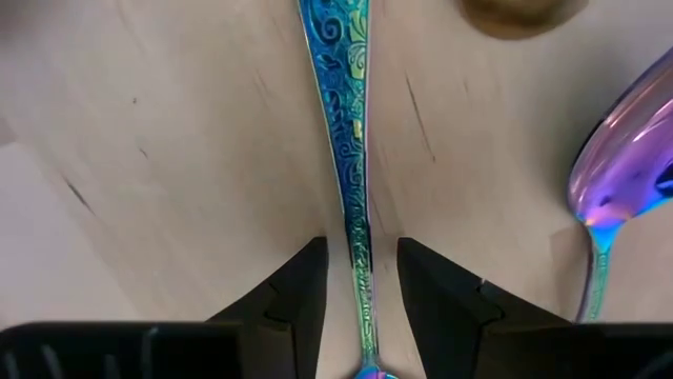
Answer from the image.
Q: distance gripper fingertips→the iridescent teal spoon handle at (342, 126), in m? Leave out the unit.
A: 0.041
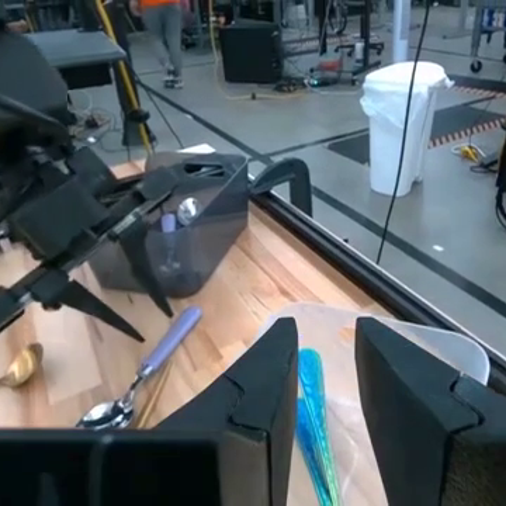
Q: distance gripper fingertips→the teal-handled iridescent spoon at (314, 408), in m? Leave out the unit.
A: 0.206
